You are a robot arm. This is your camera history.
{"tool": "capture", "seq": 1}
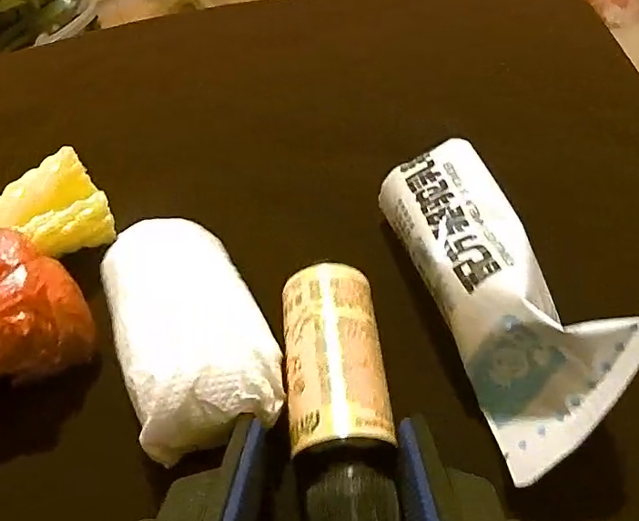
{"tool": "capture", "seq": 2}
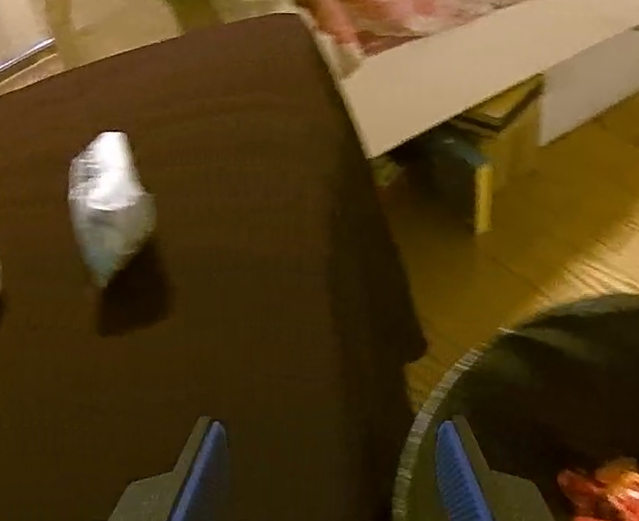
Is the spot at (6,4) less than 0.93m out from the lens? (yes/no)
no
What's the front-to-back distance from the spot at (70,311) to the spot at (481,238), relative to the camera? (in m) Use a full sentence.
The depth offset of the spot at (481,238) relative to the spot at (70,311) is 0.823m.
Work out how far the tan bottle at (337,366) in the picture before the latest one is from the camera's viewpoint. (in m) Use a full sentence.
Relative to the camera, the tan bottle at (337,366) in the picture before the latest one sits at a depth of 0.118m.
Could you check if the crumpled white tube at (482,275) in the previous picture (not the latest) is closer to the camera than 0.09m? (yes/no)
no
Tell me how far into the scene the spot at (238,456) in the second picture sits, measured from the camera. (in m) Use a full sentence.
The spot at (238,456) in the second picture sits 0.143m from the camera.
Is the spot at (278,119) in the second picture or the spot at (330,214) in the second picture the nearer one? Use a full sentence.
Between the spot at (278,119) in the second picture and the spot at (330,214) in the second picture, the lens is nearest to the spot at (330,214) in the second picture.
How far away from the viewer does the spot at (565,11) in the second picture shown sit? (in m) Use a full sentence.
Relative to the camera, the spot at (565,11) in the second picture shown sits at a depth of 0.947m.
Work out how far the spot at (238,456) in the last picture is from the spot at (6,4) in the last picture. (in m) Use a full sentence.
As the crow flies, the spot at (238,456) in the last picture to the spot at (6,4) in the last picture is 2.903m.
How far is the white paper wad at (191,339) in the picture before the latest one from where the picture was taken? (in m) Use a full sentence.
The distance from the camera to the white paper wad at (191,339) in the picture before the latest one is 0.118m.
